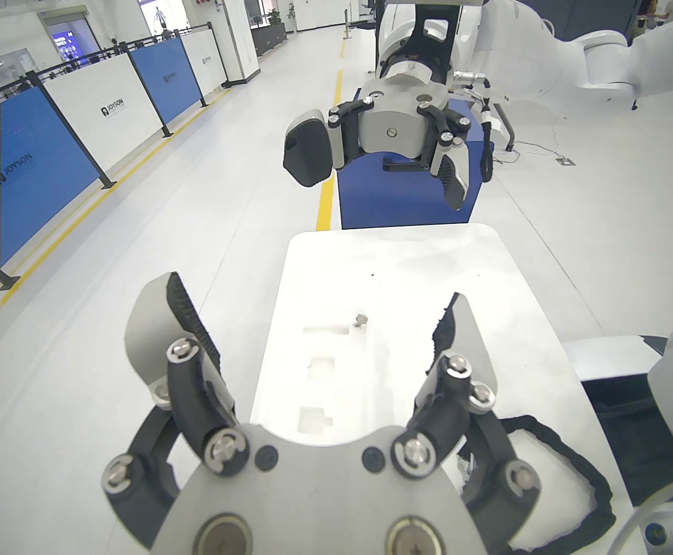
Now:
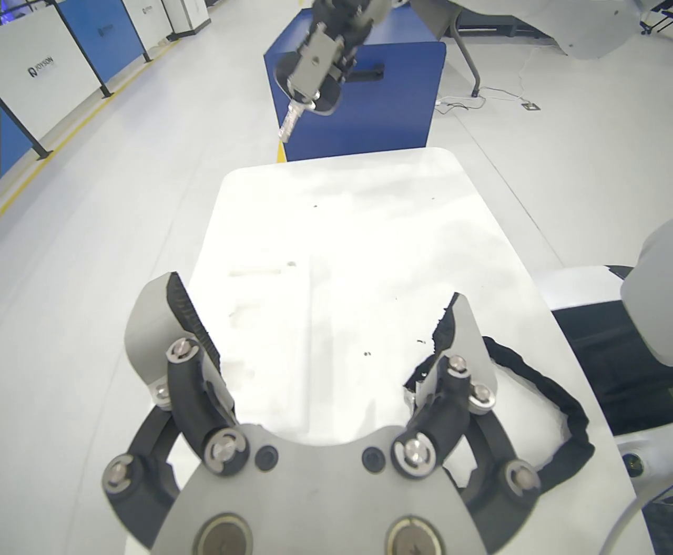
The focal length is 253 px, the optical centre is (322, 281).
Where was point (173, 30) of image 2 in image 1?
[227, 79]
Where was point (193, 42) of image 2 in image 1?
[244, 90]
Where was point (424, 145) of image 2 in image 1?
[467, 221]
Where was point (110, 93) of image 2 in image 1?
[170, 133]
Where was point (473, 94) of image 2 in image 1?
[507, 149]
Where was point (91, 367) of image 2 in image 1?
[141, 389]
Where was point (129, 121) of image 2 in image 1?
[187, 160]
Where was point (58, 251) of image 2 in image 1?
[118, 276]
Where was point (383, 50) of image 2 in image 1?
hidden
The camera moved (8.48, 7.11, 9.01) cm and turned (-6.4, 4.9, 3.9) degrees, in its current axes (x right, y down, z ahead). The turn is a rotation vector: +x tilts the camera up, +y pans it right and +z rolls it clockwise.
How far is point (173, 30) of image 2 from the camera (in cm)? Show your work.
Match in image 1: (227, 79)
Lens distortion: too large to triangulate
Depth by eye ≈ 429.5 cm
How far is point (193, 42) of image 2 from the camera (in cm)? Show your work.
Match in image 1: (244, 90)
Lens distortion: too large to triangulate
Depth by eye ≈ 401.5 cm
